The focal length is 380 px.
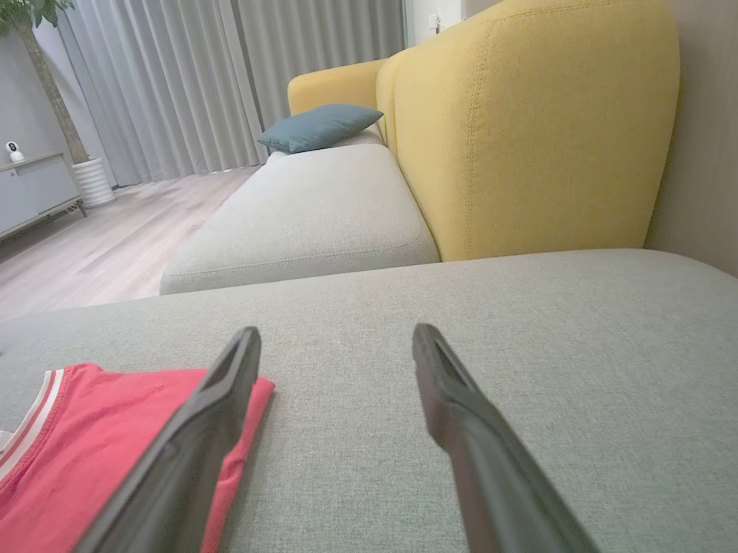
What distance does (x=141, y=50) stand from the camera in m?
3.31

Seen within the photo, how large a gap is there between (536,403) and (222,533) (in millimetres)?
237

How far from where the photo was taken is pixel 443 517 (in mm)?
221

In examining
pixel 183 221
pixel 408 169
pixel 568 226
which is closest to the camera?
pixel 568 226

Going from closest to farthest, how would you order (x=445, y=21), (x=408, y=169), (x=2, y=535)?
(x=2, y=535)
(x=408, y=169)
(x=445, y=21)

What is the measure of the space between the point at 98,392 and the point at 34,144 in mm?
3608

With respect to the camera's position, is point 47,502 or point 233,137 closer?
point 47,502

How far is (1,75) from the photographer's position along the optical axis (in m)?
2.53

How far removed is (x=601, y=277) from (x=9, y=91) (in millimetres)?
3882

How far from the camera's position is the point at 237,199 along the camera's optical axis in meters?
1.05

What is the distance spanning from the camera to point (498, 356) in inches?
13.17

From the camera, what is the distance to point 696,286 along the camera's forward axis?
42.4 cm

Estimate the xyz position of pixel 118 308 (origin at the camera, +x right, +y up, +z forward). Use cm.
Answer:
(-37.4, -4.6, 52.7)

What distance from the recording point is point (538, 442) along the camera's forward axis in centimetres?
25.9

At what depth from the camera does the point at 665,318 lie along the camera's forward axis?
36.8 centimetres

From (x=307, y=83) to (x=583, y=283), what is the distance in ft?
9.11

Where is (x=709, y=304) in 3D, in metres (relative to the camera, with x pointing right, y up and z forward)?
(0.330, -0.028, 0.388)

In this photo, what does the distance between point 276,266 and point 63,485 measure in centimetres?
50.6

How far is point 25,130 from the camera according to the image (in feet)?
8.81

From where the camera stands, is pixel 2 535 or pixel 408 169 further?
pixel 408 169

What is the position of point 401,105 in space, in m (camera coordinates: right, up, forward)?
(0.101, 0.548, 1.274)

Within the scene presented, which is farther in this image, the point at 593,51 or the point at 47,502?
the point at 593,51

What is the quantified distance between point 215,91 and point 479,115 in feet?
11.96
